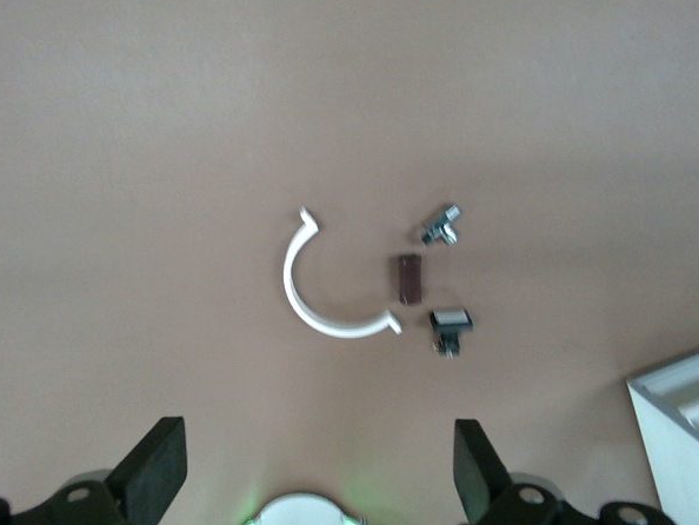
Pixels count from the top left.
- Check: the spot at column 52, row 510 nearer than 6.2 cm to camera? Reply YES or NO.
- NO
- Check: the spot at column 351, row 459 nearer than 40 cm to camera? Reply YES or NO.
- NO
- Check: the spot at column 454, row 259 nearer than 50 cm to camera? Reply YES or NO.
- NO
- Check: the spot at column 426, row 133 nearer than 100 cm to camera? Reply YES or NO.
- YES
- Check: the spot at column 632, row 477 nearer than 50 cm to camera? Reply YES or NO.
- NO
- Check: the spot at column 205, row 274 nearer than 30 cm to camera? Reply YES or NO.
- NO
- The spot at column 426, row 133 to the spot at column 205, row 274, how far?
- 32.7 cm
- i need the depth for the spot at column 381, row 179
- 56.0 cm
